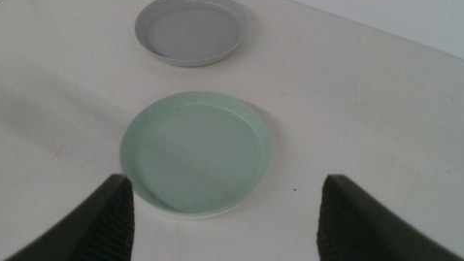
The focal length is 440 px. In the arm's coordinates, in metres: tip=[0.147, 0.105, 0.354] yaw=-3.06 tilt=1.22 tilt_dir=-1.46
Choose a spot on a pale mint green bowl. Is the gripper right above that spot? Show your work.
Pale mint green bowl: pixel (196, 152)
Going straight down, the gripper lands: below the image
Offset right in the image: about -0.036 m
Offset up in the image: about 0.292 m
Image right, in the arm's axes = (cos(yaw), sin(yaw)) = (cos(-3.06), sin(-3.06)) = (-0.997, -0.082)
Image up, in the arm's axes = (-sin(yaw), cos(yaw)) = (0.082, -0.997)
Move = offset right * image right + offset up * image up = -0.036 * (-0.997, -0.082) + 0.292 * (0.082, -0.997) = (0.060, -0.288) m
New position = tip + move = (0.147, 0.105) + (0.060, -0.288) = (0.207, -0.183) m
Distance to move = sqrt(0.060^2 + (-0.288)^2) = 0.294 m
Lined up (within 0.02 m)? 0.294 >= 0.02, so no
